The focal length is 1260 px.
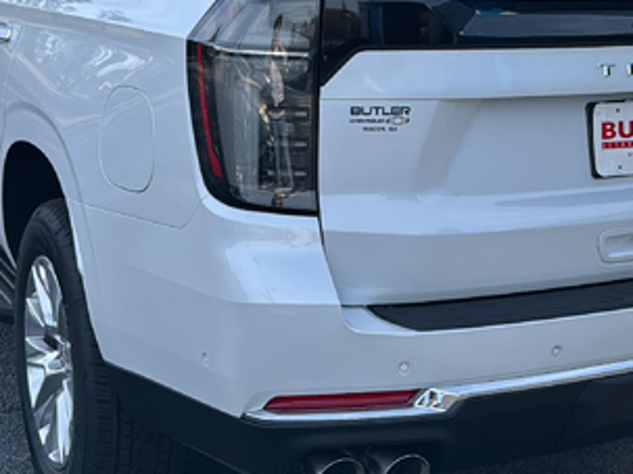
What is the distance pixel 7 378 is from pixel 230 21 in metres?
2.38

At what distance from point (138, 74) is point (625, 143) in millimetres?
1101

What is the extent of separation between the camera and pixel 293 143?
255 centimetres

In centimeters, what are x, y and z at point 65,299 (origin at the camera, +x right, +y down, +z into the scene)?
(-62, 15, 324)

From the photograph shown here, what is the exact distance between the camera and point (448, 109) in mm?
2577

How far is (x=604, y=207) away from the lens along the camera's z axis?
2765mm

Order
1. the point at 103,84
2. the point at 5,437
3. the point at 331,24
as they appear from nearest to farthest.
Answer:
the point at 331,24 → the point at 103,84 → the point at 5,437

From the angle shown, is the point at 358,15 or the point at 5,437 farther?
the point at 5,437

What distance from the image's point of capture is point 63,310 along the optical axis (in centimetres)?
333

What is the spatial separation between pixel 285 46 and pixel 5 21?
1.64 metres

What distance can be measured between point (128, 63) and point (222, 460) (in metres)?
0.91

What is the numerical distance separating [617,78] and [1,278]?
233 cm

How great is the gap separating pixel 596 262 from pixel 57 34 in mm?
1572

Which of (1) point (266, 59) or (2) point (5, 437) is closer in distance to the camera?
(1) point (266, 59)

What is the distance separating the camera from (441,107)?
2.57m

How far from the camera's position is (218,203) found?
2.61 meters

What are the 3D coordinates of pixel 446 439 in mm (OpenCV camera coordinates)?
(271, 421, 2650)

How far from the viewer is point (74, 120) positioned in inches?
125

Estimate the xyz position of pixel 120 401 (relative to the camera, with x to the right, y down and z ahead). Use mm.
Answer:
(-464, 390, 3116)

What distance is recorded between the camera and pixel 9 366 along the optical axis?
4.70 meters

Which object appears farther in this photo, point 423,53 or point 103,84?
point 103,84

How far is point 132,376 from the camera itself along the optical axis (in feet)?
9.74

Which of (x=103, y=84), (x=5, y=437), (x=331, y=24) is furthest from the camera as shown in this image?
(x=5, y=437)
